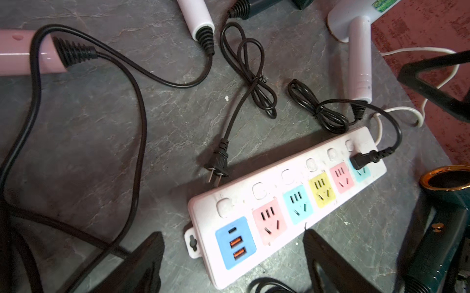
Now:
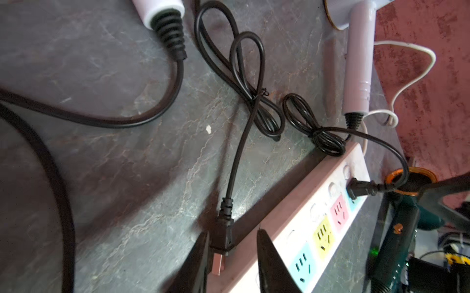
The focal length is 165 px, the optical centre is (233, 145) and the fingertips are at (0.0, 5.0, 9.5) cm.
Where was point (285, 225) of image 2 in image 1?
[278, 163]
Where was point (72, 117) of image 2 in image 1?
[153, 76]
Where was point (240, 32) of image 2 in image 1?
[246, 38]
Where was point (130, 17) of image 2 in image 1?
[186, 35]
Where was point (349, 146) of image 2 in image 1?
[354, 127]
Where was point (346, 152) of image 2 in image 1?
[350, 130]
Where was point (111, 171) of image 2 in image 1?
[167, 110]
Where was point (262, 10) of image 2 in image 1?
[270, 30]
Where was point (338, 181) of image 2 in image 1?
[339, 149]
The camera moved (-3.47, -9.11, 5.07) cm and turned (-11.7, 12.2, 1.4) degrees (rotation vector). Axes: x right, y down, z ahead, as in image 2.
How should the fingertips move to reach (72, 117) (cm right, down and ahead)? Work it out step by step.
Same point in image 1: (153, 76)
Lens distortion: small, but non-square pixels can throw off triangulation
Depth ≈ 10.0 cm
Right of the camera = (x - centre x) · depth / focal length = (72 - 233) · 10.0 / 165 = -9.8 cm
Down from the camera = (y - centre y) · depth / focal length = (117 - 145) · 10.0 / 165 = -1.7 cm
From the fingertips = (right, down, depth) - fingertips = (-9.8, -1.7, 10.0) - (0.0, 5.0, 9.5) = (-9.8, -6.7, 0.5) cm
Between the fingers? no
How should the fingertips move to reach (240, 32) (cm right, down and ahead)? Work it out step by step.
Same point in image 1: (246, 38)
Lens distortion: small, but non-square pixels can throw off triangulation
Depth ≈ 17.8 cm
Right of the camera ≈ 0.8 cm
Down from the camera ≈ -11.4 cm
From the fingertips = (right, down, depth) - fingertips = (0.8, -11.4, 17.8) - (0.0, 5.0, 9.5) = (0.8, -16.4, 8.3) cm
Between the fingers? no
